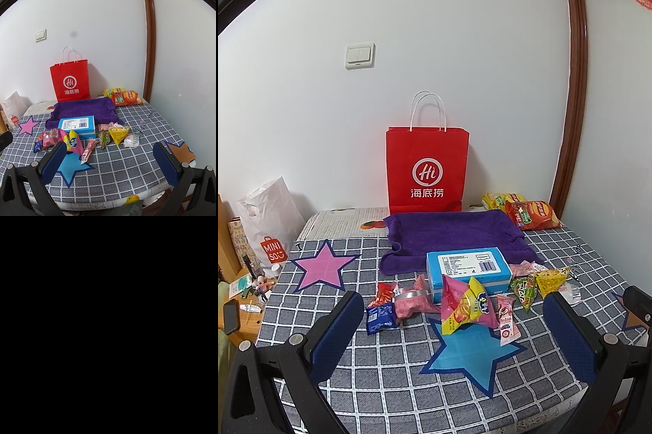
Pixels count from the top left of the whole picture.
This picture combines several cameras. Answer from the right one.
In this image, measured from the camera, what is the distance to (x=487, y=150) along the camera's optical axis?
0.716m

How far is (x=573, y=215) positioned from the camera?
2.545ft

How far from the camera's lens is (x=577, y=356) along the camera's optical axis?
0.185 ft

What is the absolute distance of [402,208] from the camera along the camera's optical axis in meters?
0.641

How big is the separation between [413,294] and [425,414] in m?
0.193

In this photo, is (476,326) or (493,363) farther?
(476,326)

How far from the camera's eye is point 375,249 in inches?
20.35

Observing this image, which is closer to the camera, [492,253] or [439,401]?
[439,401]

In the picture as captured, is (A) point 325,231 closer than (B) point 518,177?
Yes

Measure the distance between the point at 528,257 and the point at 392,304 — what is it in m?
0.334

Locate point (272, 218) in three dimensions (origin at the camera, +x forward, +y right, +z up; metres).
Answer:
(0.510, -0.491, 0.005)

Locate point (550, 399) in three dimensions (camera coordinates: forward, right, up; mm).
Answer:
(194, 164, -266)

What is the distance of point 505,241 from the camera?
564 mm

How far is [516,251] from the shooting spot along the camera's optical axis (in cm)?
47.5

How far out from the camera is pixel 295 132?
552 mm

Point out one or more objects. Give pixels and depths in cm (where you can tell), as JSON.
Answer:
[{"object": "plain white wall", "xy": [457, 59], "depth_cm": 54.4}, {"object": "checked tablecloth", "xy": [388, 373], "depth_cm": 24.7}, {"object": "snack packets", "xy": [469, 305], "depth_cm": 30.8}, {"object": "blue box", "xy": [467, 270], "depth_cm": 38.5}, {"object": "cream double light switch", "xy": [360, 56]}]

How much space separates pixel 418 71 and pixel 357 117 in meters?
0.229

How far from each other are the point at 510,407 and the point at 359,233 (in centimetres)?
54.7
